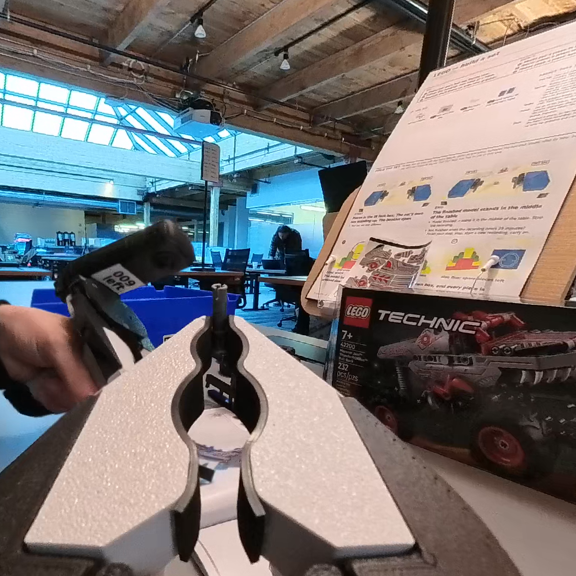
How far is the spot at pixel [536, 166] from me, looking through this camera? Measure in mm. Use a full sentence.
In this image, the depth of the spot at pixel [536, 166] is roughly 534 millimetres.
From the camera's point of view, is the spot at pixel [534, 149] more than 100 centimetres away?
No.
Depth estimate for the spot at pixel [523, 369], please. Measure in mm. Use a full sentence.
In camera coordinates, the spot at pixel [523, 369] has a depth of 336 millimetres.
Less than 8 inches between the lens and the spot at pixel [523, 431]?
No.
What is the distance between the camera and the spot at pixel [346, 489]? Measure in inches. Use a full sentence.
Along the camera's viewing axis, the spot at pixel [346, 489] is 2.8 inches out.
